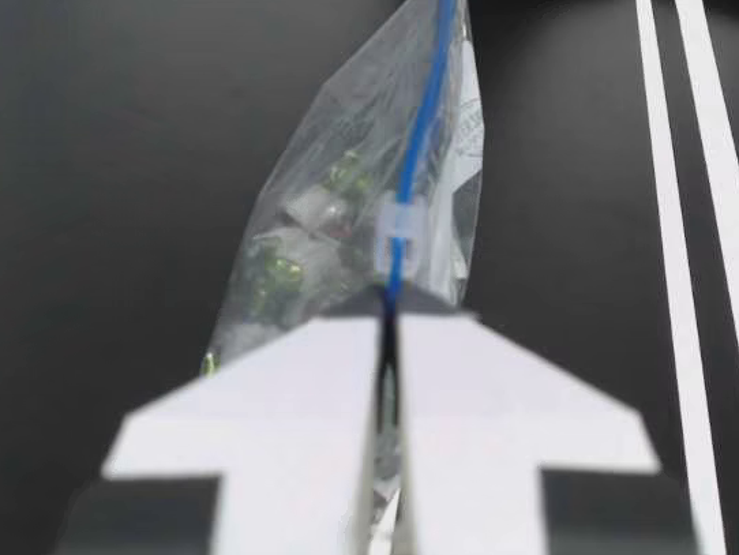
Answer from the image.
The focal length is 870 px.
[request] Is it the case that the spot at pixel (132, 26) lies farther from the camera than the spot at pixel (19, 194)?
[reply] yes
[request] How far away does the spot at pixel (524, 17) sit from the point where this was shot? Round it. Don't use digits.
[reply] fifty centimetres
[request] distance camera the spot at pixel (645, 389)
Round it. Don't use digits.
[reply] thirty-two centimetres
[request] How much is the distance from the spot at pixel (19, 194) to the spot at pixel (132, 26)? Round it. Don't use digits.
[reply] thirteen centimetres
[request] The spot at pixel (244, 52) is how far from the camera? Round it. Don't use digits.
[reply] forty-two centimetres
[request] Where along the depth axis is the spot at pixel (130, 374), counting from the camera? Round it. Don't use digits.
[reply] twenty-nine centimetres
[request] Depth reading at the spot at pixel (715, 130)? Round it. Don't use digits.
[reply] forty-five centimetres
